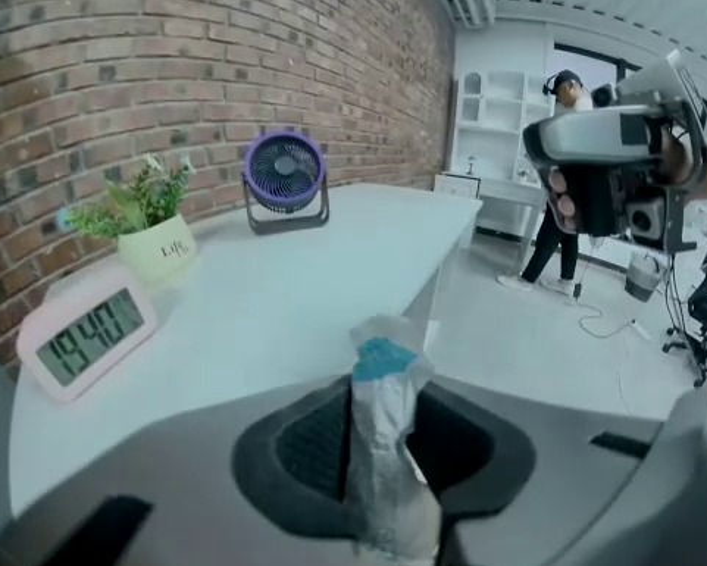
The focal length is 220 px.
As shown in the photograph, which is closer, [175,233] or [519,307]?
[175,233]

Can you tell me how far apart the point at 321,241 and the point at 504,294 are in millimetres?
1602

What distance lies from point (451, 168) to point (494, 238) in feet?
3.57

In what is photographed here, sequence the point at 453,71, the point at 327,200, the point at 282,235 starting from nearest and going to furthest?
the point at 282,235 → the point at 327,200 → the point at 453,71

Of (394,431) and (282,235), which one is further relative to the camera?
(282,235)

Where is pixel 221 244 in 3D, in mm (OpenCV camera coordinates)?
(-251, -69, 390)

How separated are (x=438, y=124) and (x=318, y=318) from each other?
2383 mm

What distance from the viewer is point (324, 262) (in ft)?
1.07

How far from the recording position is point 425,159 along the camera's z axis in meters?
1.75

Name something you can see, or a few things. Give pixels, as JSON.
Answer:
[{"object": "brick wall", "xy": [171, 41]}, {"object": "potted plant", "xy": [156, 247]}]

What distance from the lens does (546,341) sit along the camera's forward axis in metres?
1.02

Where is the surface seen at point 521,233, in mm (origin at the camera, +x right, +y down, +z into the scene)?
(2184, -640, 2384)

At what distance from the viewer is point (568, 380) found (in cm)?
78.7

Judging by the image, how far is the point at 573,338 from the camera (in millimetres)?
999

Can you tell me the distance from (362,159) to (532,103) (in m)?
2.08

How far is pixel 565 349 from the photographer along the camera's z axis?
94.7cm

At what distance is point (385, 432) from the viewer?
0.08m

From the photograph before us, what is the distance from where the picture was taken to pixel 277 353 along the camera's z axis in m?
0.19
